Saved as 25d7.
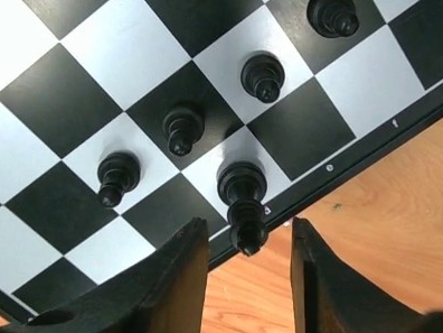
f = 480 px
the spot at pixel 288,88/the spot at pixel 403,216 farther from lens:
The spot at pixel 403,216
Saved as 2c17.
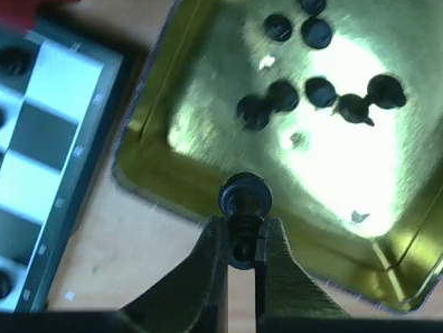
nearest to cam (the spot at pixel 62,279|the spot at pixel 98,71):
The spot at pixel 98,71
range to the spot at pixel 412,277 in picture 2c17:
9.9 in
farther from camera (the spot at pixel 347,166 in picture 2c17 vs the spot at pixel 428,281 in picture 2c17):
The spot at pixel 347,166 in picture 2c17
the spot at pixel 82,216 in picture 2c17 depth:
11.6 in
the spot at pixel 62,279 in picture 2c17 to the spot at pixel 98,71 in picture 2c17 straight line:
5.3 in
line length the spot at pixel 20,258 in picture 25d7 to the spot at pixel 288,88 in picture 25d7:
5.1 in
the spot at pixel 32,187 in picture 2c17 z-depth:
10.9 in
